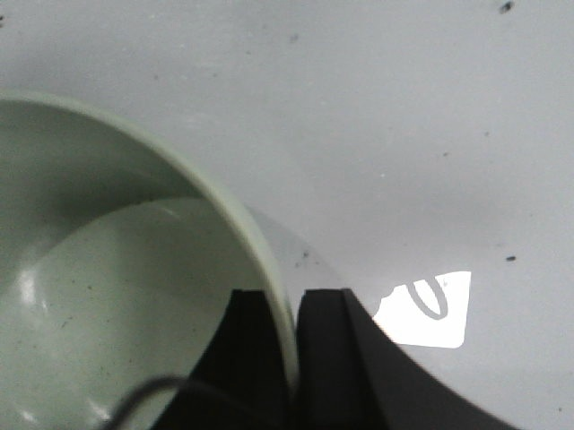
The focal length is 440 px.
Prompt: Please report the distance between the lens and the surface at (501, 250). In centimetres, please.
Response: 15.3cm

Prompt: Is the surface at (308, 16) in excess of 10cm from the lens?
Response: yep

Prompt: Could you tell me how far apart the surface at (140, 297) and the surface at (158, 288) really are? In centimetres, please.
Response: 0.8cm

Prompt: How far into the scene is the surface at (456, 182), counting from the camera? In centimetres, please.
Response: 15.2cm

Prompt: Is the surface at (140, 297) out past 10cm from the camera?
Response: yep

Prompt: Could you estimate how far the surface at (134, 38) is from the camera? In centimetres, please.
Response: 15.7cm

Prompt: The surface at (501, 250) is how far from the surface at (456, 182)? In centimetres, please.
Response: 2.9cm

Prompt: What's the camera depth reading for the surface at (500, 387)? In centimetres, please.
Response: 16.1cm

